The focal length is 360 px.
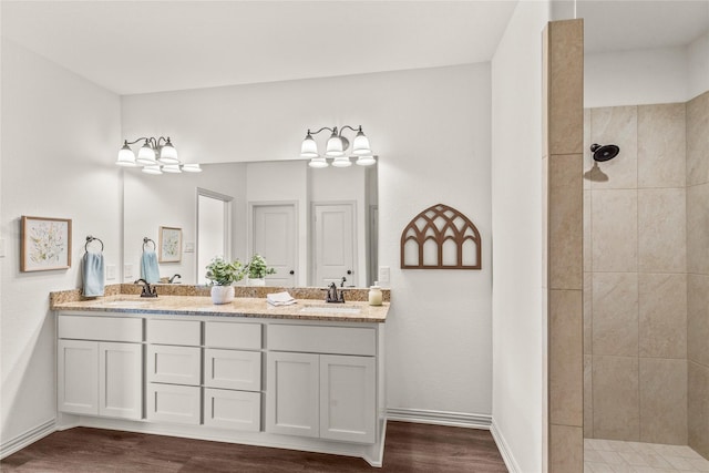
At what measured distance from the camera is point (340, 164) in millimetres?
2742

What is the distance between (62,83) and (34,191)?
32.8 inches

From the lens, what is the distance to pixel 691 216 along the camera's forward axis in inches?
81.7

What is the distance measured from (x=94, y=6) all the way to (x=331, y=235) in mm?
1923

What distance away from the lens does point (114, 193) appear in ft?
10.2

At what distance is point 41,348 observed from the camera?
8.21 feet

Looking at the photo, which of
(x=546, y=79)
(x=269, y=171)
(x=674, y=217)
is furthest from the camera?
(x=269, y=171)

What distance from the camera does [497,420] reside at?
2412 millimetres

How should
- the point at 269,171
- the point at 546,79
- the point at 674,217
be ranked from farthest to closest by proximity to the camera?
1. the point at 269,171
2. the point at 674,217
3. the point at 546,79

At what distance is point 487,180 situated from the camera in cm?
261

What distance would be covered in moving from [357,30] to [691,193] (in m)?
2.17

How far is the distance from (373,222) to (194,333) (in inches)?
57.2

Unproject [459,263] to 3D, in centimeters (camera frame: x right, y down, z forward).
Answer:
(76, 19, 262)

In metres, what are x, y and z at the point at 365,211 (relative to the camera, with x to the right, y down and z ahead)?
(0.08, -0.19, 2.74)

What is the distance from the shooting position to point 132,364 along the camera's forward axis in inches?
96.9

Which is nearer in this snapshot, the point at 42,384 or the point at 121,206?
the point at 42,384

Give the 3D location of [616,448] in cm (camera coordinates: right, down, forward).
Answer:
(155, 125, 215)

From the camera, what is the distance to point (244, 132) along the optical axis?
2957 mm

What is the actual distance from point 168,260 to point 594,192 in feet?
10.5

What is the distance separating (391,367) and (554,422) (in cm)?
132

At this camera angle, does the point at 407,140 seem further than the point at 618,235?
Yes

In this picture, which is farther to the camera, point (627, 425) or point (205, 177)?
point (205, 177)

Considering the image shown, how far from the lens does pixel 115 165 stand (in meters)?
3.09
